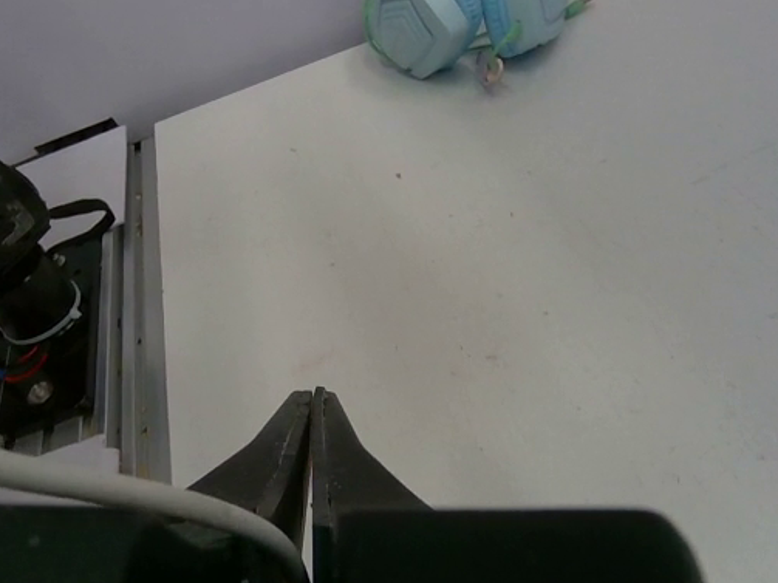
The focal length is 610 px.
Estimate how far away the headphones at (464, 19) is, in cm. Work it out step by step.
Real size: about 17.7 cm
Edges: (365, 19), (565, 19)
Size in the image = 565 - 365 = 200 px
Depth = focal length * real size / size in the image = 610 * 17.7 / 200 = 54.0 cm
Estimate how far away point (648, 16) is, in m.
0.541
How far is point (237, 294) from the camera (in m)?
0.450
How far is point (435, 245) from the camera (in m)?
0.428
